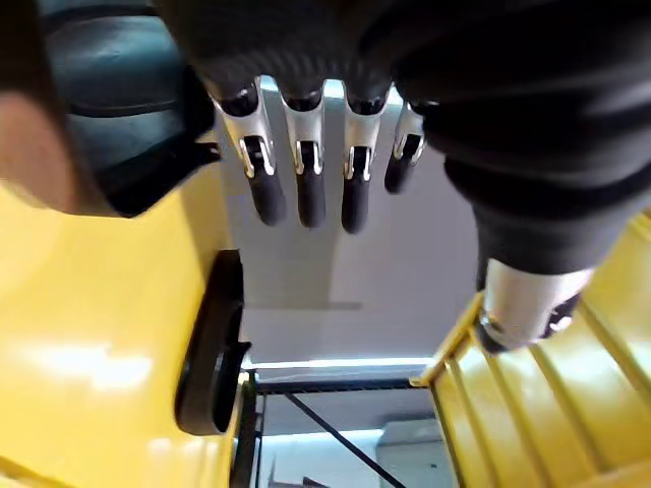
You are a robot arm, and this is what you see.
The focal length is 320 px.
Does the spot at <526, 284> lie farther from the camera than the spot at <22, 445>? No
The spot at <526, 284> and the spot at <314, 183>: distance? It's about 0.109 m.
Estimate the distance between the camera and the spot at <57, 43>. Depth: 0.136 m.
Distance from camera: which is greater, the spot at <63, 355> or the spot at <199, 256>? The more distant is the spot at <199, 256>.
